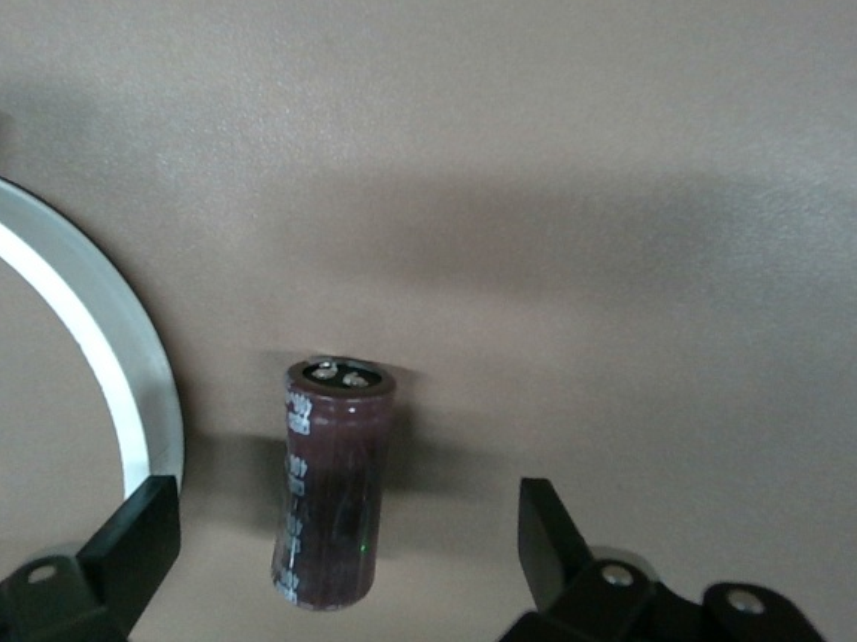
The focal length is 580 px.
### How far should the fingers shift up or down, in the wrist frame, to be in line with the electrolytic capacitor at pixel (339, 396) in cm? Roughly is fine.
4 up

